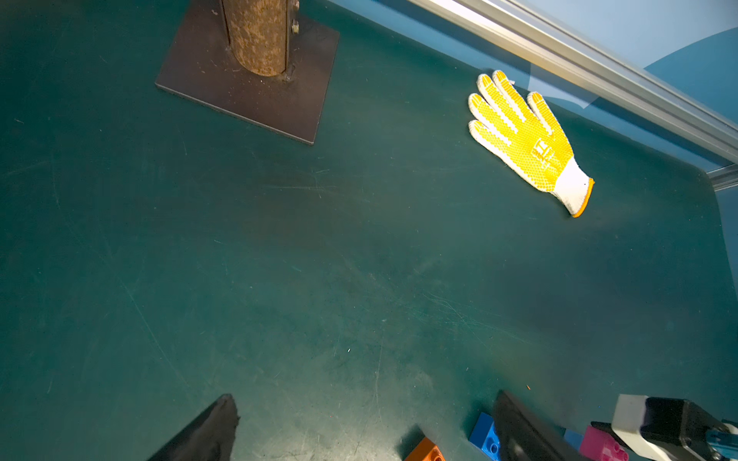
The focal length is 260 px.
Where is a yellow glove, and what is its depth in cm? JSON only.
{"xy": [526, 138], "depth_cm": 36.2}
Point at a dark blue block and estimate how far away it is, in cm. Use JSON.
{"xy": [482, 437], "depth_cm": 25.5}
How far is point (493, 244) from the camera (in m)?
0.321
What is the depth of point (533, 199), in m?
0.357
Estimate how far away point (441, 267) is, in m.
0.292
